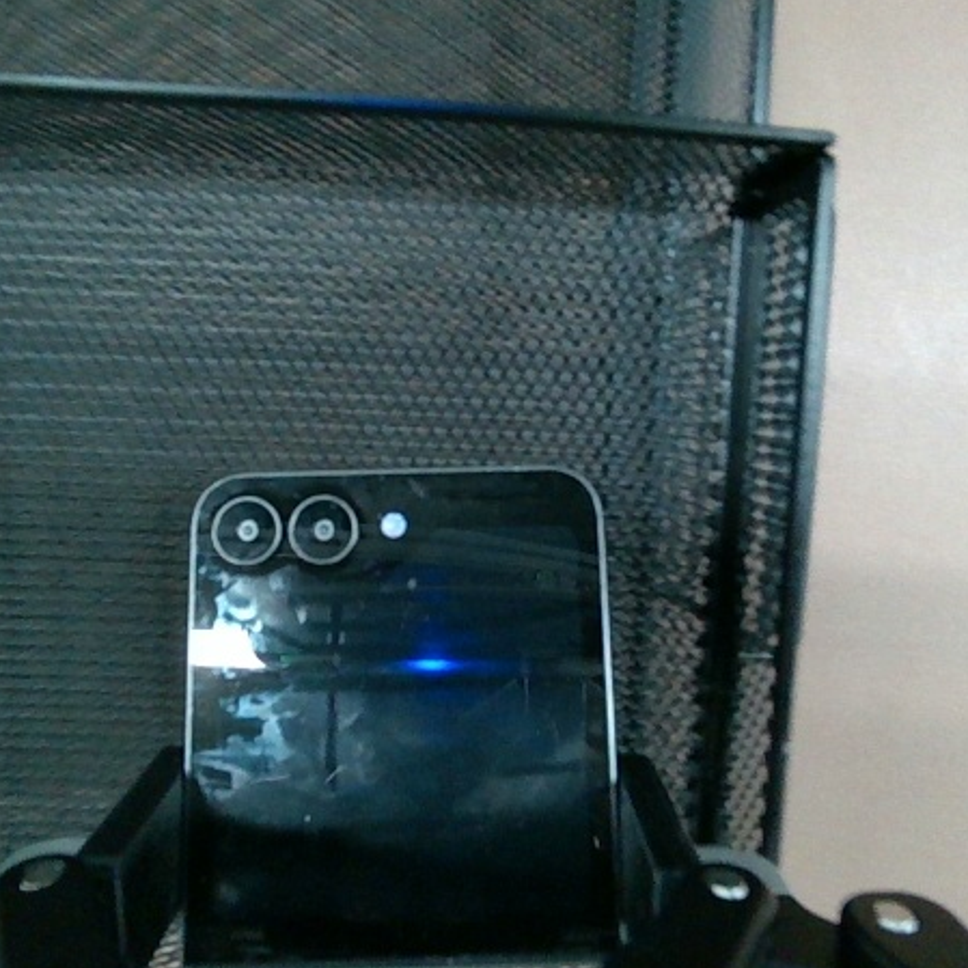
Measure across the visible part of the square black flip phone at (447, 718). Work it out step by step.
Real span ≈ 7.4 cm
Opposite edges: (187, 722), (610, 717)
Span in pixels = √((610 - 187)² + (722 - 717)²) = 423 px
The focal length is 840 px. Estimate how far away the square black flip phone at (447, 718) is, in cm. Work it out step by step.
Distance = focal length · real span / span in pixels = 840 · 7.4 / 423 = 14.7 cm
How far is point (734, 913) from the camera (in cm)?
10.4
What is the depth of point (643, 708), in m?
0.25
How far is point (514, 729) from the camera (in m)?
0.15
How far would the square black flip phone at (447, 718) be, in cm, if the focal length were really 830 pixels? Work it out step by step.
Distance = focal length · real span / span in pixels = 830 · 7.4 / 423 = 14.5 cm
